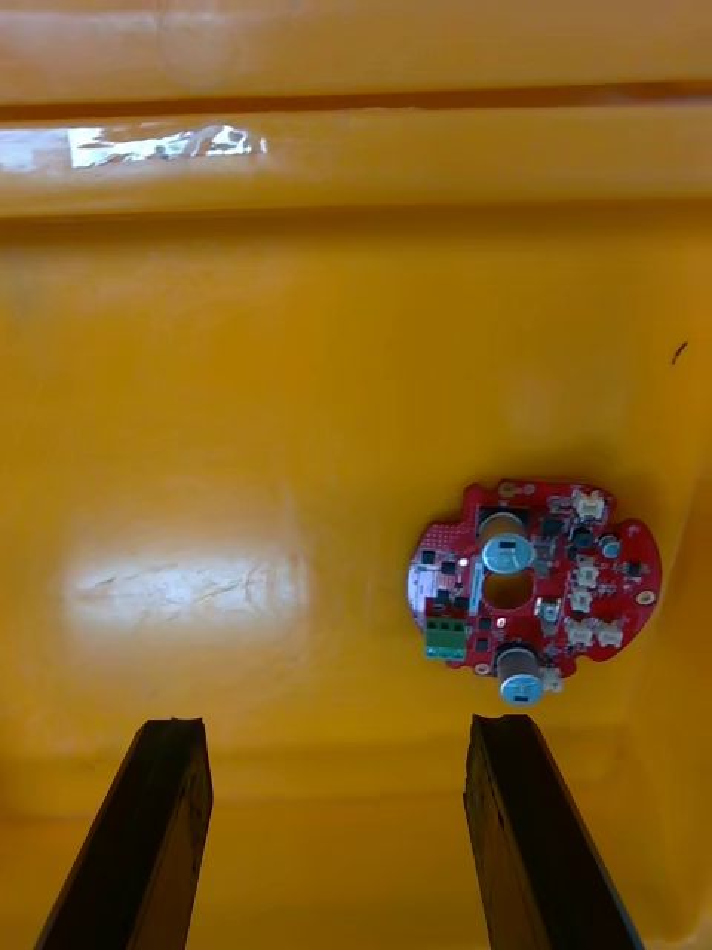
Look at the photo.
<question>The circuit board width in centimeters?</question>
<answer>9.1 centimeters</answer>
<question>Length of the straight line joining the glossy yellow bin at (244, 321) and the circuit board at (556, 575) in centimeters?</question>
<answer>14.0 centimeters</answer>
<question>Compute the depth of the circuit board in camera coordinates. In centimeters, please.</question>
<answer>21.0 centimeters</answer>
